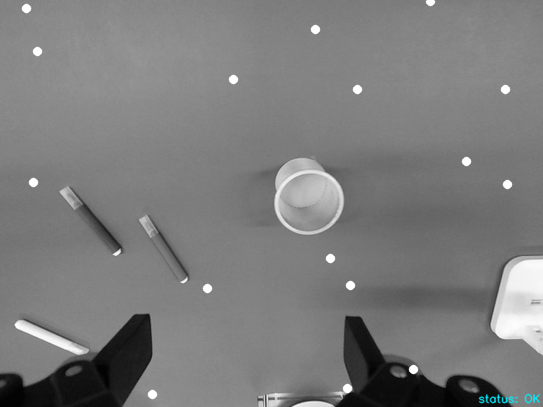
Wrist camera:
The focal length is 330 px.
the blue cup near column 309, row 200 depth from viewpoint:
52.4 cm
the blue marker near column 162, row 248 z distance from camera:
54.0 cm
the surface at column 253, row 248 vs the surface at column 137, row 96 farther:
The surface at column 253, row 248
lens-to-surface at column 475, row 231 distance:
55.4 cm
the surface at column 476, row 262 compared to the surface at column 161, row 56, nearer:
The surface at column 161, row 56
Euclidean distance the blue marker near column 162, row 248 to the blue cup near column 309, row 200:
25.3 cm
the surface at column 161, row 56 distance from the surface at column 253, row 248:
32.1 cm
